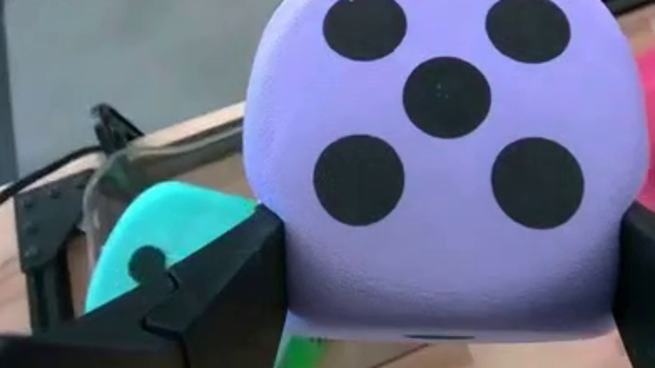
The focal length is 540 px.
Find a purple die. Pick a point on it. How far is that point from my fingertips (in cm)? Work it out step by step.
Where the fingertips would meet: at (449, 221), depth ≈ 11.0 cm
Purple die: at (445, 139), depth ≈ 9.8 cm
Ahead = object depth − fingertip depth = 9.8 − 11.0 = -1.2 cm
Right of the fingertips ≈ -0.2 cm
Down from the fingertips ≈ -1.7 cm
Straight-line distance = √(ahead² + right² + down²) = √((-1.2)² + (-0.2)² + (-1.7)²) = 2.1 cm
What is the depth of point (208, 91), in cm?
142.4
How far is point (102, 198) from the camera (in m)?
0.39
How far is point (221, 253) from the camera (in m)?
0.08
